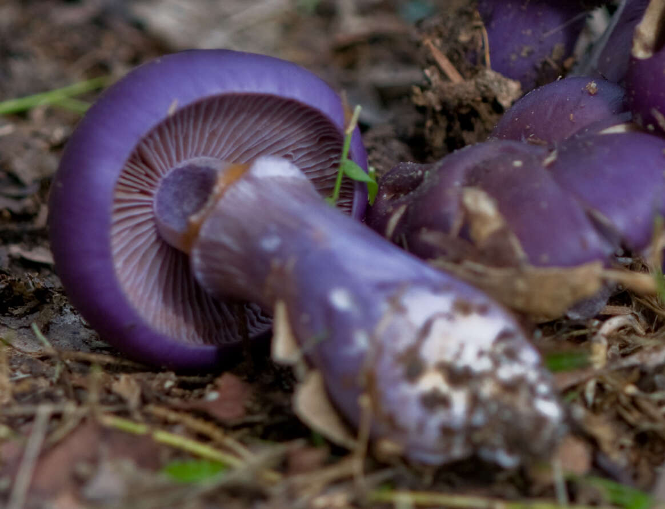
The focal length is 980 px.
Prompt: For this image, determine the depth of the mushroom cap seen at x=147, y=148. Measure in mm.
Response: Approximately 177 mm.

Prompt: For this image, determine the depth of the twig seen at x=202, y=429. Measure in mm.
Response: Approximately 159 mm.

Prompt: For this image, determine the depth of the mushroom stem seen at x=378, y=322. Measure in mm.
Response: Approximately 153 mm.

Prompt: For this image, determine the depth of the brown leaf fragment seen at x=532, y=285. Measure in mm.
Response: Approximately 159 mm.

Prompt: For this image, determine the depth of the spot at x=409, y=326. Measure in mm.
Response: Approximately 153 mm.

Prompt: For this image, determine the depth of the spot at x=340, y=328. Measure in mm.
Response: Approximately 156 mm.

